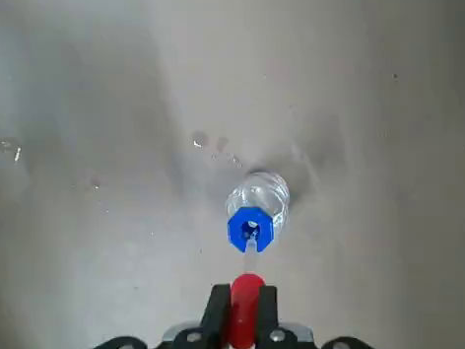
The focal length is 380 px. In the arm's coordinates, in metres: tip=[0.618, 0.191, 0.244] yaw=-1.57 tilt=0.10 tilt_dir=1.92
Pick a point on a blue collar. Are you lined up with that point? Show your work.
Blue collar: at (251, 225)
Where the gripper would land: (276, 207)
Offset right in the picture ≈ -0.017 m
Offset up in the picture ≈ -0.009 m
Picture right, in the arm's axes = (cos(yaw), sin(yaw)) = (cos(-1.57), sin(-1.57)) = (0.001, -1.000)
Picture up, in the arm's axes = (-sin(yaw), cos(yaw)) = (1.000, 0.001)
Move = offset right × picture right + offset up × picture up = -0.017 × (0.001, -1.000) + (-0.009) × (1.000, 0.001) = (-0.009, 0.017) m
New position = tip + move = (0.618, 0.191) + (-0.009, 0.017) = (0.609, 0.208) m
Distance to move = √((-0.009)² + 0.017²) = 0.019 m
Lined up (within 0.02 m)? 0.019 < 0.02, so yes
